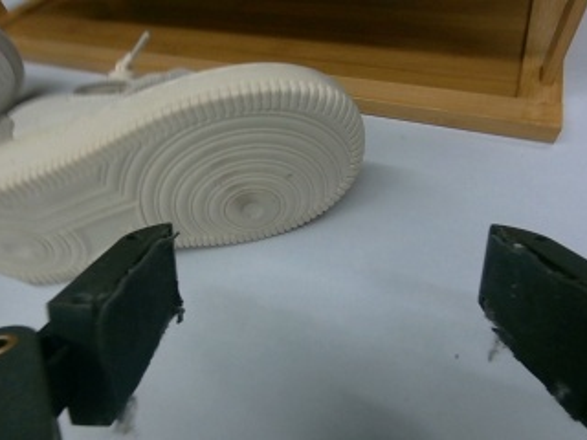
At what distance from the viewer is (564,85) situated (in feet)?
0.721

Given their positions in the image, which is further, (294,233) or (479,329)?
(294,233)

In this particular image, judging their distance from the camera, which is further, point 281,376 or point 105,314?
point 281,376

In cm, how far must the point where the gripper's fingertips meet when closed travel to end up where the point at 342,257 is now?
5.5

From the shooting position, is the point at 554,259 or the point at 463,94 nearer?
the point at 554,259

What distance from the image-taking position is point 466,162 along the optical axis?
0.191 m

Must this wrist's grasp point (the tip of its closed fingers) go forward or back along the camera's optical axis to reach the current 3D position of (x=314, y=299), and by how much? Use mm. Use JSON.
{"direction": "forward", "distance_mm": 42}

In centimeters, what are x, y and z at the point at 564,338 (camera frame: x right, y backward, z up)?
(4.7, -6.9, -2.1)

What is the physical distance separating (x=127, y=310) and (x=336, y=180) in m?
0.107

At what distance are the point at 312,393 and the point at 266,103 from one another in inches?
3.79

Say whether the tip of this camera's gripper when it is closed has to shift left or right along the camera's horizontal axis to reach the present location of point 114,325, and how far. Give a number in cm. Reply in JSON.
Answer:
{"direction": "left", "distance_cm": 3.9}

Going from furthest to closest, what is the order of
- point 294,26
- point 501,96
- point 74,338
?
point 294,26 > point 501,96 > point 74,338

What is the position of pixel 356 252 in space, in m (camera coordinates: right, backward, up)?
(0.026, -0.166, -0.013)

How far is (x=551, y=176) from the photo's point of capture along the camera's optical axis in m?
0.179

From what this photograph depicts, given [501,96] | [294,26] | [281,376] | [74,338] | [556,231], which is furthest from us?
[294,26]

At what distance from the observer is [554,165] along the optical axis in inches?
7.19

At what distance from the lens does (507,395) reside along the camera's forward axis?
4.92 inches

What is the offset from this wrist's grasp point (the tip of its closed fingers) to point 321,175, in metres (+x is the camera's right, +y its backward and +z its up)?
(0.002, -0.044, 0.024)

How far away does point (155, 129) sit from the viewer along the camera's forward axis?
126mm

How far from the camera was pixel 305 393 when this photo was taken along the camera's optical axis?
13.3cm

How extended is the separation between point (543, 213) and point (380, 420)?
0.110 metres

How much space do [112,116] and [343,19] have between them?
0.718 ft

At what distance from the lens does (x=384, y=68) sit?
9.56 inches

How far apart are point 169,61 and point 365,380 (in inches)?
9.54

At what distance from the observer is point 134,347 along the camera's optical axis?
0.074 metres

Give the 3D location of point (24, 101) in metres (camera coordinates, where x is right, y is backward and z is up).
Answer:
(-0.191, -0.281, 0.084)

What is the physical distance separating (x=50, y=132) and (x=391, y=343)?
0.139 metres
